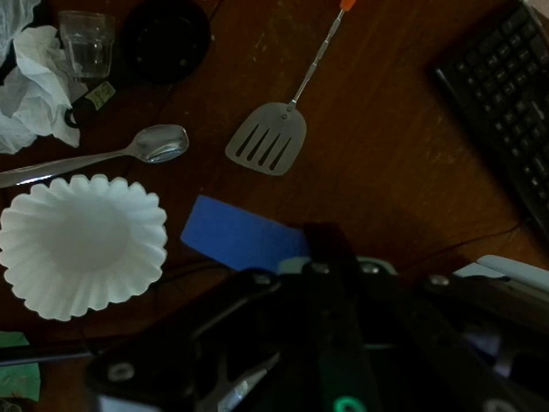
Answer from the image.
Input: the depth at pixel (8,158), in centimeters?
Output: Pixel (8,158) sits about 41.8 centimeters away.
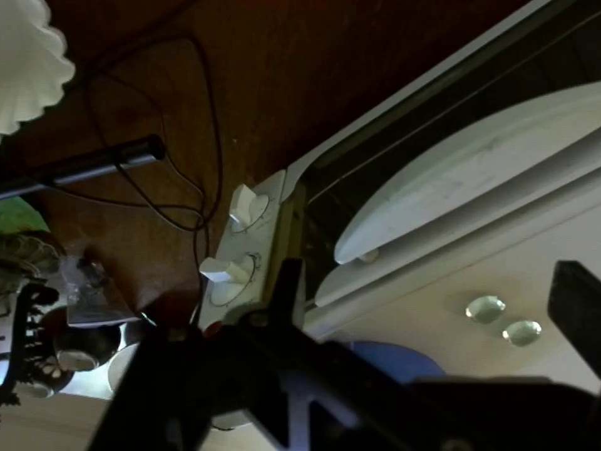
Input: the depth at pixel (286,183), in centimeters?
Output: Pixel (286,183) sits about 37.1 centimeters away.
